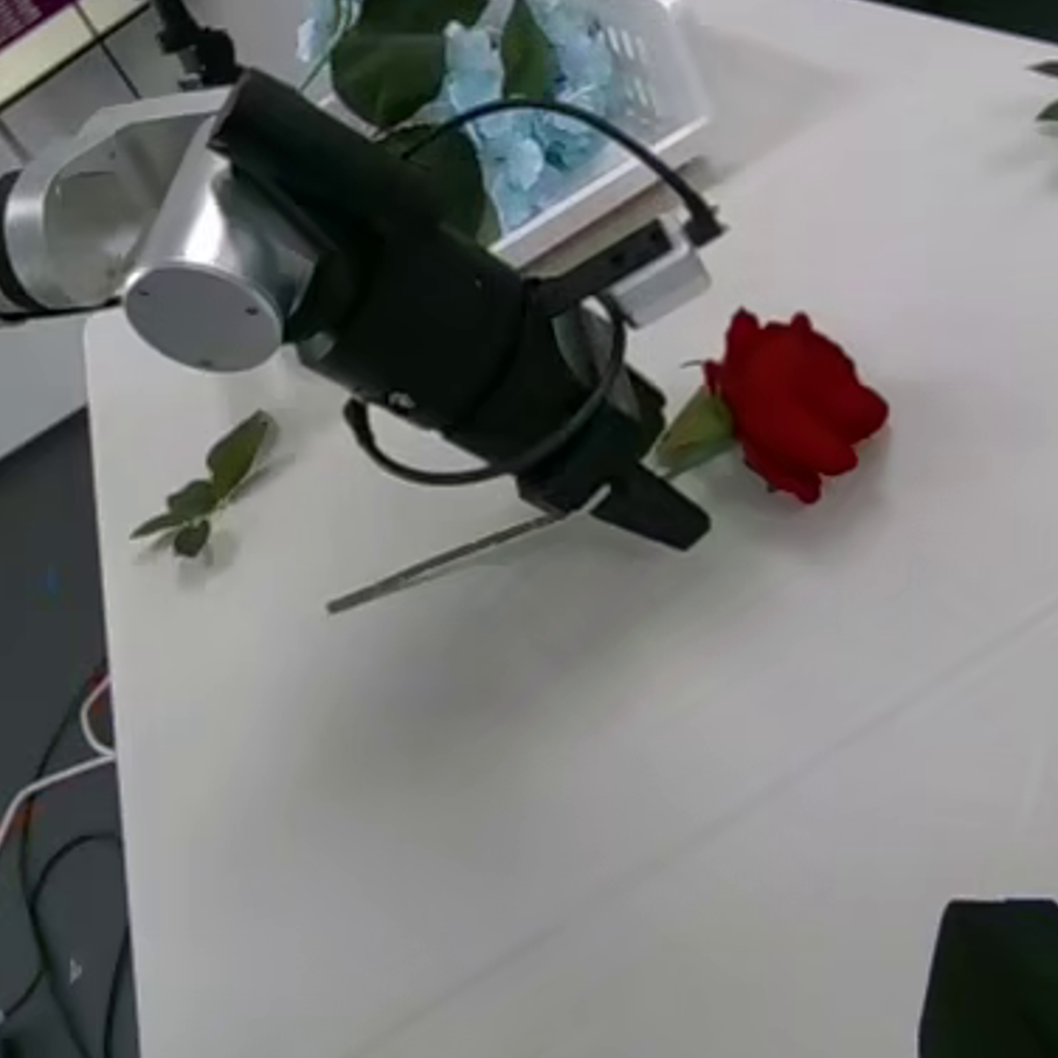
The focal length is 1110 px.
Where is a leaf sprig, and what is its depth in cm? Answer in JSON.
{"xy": [189, 519], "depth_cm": 76.9}
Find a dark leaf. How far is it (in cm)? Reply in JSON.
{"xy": [527, 57], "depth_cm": 84.6}
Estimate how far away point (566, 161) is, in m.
0.866
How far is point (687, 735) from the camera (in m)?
0.465
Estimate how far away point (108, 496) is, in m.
0.857
